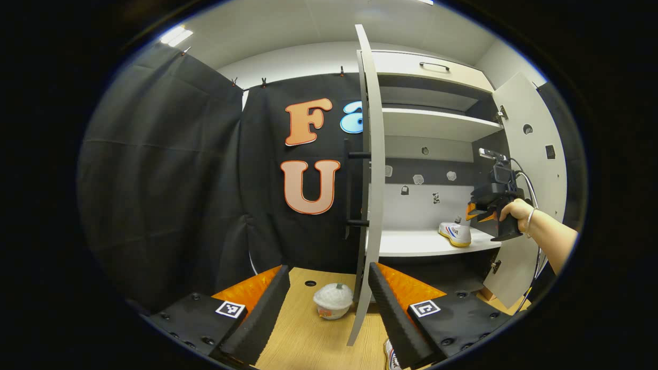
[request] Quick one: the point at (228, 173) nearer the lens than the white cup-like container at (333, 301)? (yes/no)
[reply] No
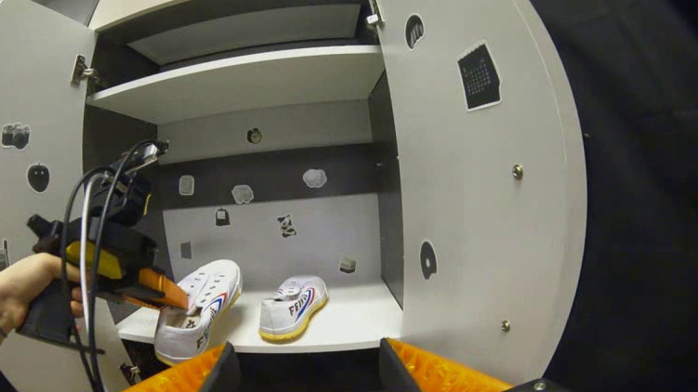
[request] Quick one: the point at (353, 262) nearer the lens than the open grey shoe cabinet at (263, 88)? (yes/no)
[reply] No
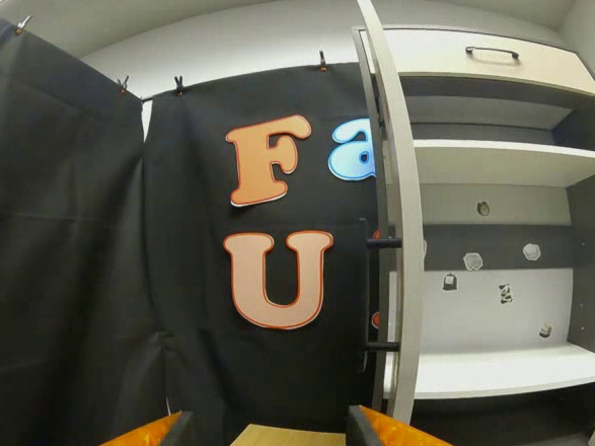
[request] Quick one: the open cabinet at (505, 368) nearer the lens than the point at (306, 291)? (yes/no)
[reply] Yes
